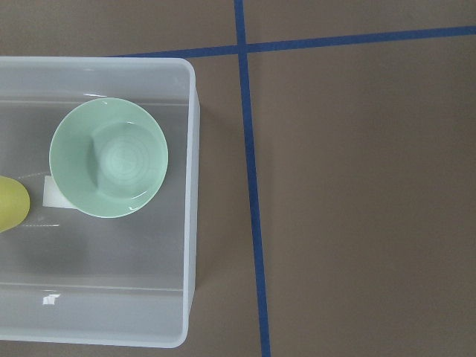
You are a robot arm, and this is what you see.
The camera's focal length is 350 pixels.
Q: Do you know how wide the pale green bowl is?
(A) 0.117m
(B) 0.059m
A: A
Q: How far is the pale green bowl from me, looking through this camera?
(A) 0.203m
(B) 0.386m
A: B
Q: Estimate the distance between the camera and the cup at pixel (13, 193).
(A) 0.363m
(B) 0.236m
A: A
